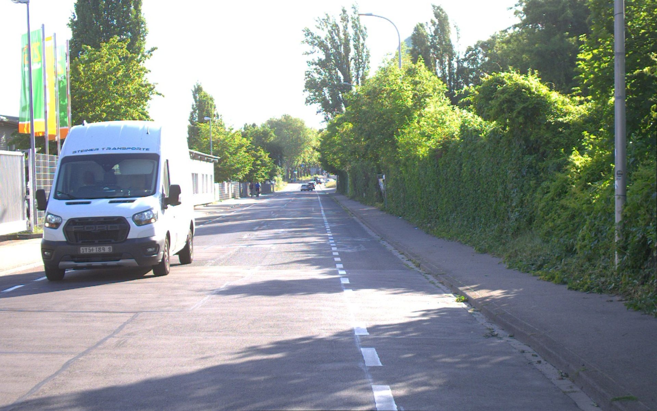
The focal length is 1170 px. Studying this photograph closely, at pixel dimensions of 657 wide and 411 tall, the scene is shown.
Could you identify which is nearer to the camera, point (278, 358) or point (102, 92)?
point (278, 358)

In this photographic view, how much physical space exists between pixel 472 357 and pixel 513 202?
13684mm

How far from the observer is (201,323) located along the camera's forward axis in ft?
43.9

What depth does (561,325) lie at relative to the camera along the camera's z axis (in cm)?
1214

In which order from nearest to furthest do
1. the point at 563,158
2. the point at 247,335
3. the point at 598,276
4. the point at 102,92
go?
the point at 247,335 < the point at 598,276 < the point at 563,158 < the point at 102,92

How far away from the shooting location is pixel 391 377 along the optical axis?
943 centimetres

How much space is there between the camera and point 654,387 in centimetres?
844

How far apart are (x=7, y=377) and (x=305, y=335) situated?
352cm

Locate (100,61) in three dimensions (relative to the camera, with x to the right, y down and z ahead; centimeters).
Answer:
(-918, -561, 4756)

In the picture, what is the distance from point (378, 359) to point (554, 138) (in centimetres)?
1301

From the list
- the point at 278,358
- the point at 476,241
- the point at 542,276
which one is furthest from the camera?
the point at 476,241

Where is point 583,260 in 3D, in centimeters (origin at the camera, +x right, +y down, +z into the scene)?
(390, 90, 1778)

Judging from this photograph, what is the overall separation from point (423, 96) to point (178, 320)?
37.6m

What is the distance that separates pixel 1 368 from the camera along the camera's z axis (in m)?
10.2

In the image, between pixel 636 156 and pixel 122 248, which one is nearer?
pixel 636 156

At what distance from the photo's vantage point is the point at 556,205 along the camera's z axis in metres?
20.8

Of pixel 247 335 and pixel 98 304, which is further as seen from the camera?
pixel 98 304

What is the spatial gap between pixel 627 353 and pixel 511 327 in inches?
103

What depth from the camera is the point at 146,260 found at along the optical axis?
19.2 m

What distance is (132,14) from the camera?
55731 mm

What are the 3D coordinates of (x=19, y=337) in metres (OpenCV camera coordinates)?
(-3.21, 1.41, 12.28)

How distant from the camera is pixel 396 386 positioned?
30.0 ft

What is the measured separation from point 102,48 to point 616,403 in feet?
163
